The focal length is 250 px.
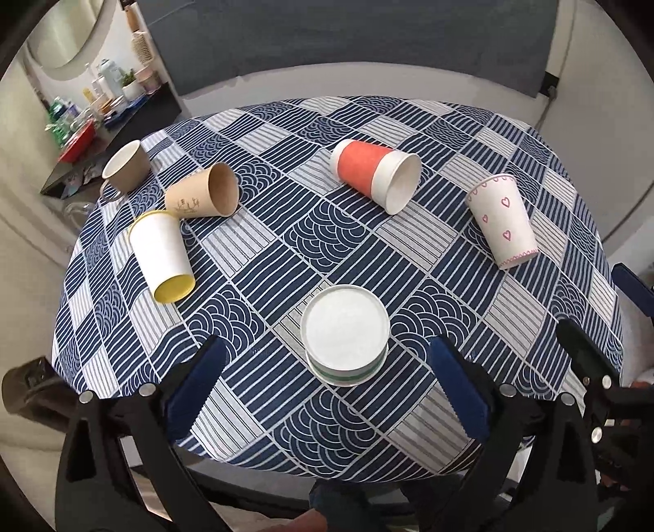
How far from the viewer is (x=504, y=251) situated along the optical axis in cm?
21.1

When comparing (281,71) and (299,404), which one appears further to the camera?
(281,71)

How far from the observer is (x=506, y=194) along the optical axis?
0.206m

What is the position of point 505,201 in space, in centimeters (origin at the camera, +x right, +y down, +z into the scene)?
(18.6, -6.8, 20.7)

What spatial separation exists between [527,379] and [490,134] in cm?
41.5

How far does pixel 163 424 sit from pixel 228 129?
0.493 metres

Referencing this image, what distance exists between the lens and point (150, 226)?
0.230m

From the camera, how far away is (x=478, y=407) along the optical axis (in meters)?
0.064

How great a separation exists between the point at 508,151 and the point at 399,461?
0.492 m

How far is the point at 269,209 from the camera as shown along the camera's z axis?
0.303 metres

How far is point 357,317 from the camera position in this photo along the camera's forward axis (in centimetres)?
14.7

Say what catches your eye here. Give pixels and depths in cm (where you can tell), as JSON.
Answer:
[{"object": "brown mug", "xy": [127, 166], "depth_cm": 31.6}, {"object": "brown kraft cup", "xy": [204, 197], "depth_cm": 25.5}, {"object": "round table", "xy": [286, 434], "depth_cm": 18.8}, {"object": "orange cup", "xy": [374, 174], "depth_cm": 24.1}, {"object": "green band", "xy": [345, 374]}]

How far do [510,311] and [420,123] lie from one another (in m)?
0.336

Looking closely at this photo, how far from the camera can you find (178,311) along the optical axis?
0.253 metres

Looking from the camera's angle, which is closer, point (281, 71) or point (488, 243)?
point (488, 243)

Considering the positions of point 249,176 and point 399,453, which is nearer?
point 399,453

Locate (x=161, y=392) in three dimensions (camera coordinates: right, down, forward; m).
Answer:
(-0.056, 0.043, 0.065)

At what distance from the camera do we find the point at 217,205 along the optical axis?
11.54 inches
